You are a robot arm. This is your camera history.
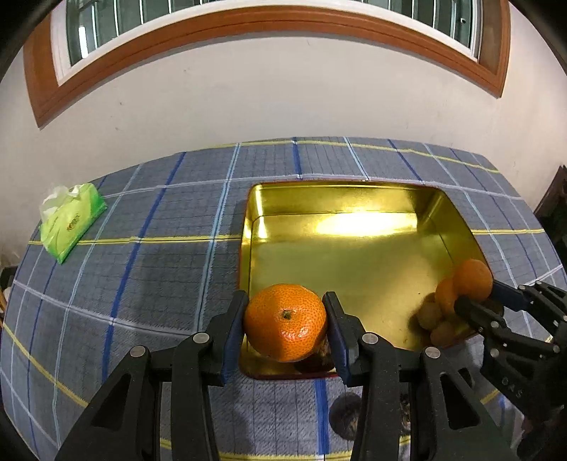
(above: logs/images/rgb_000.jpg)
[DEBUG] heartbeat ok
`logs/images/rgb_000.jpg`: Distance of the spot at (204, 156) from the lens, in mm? about 351 mm
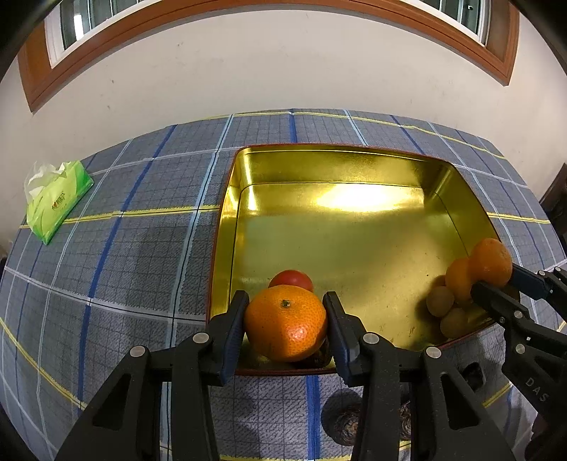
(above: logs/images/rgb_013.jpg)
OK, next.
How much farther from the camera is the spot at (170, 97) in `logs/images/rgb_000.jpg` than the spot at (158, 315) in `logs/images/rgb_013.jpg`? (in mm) 230 mm
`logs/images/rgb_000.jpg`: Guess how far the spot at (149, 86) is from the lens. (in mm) about 339 mm
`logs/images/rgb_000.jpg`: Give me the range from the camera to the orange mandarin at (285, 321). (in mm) about 90 mm
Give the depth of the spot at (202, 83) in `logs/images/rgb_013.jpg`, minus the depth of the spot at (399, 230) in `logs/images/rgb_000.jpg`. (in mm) 129 mm
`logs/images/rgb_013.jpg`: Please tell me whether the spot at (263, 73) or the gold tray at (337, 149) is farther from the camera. the spot at (263, 73)
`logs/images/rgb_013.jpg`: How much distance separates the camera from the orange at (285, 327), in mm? about 88 mm
